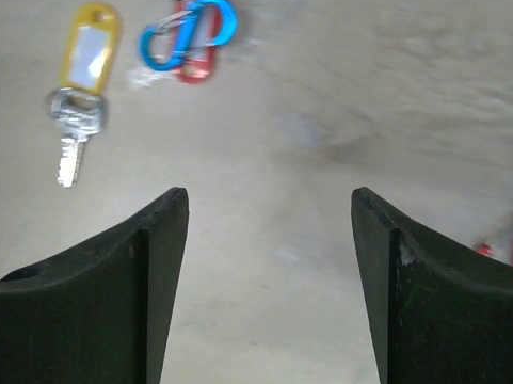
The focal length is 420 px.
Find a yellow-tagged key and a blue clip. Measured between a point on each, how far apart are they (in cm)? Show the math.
Yellow-tagged key: at (96, 27), depth ≈ 20.2 cm
Blue clip: at (186, 19), depth ≈ 19.2 cm
Offset in the image plane ≈ 4.6 cm
Depth offset = 20.2 - 19.2 = 1.0 cm
Straight-line distance = √(offset in the image plane² + depth offset²) = √(4.6² + 1.0²) = 4.7 cm
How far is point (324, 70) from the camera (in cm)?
19.4
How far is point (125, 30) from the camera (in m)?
0.203
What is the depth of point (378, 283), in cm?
11.5
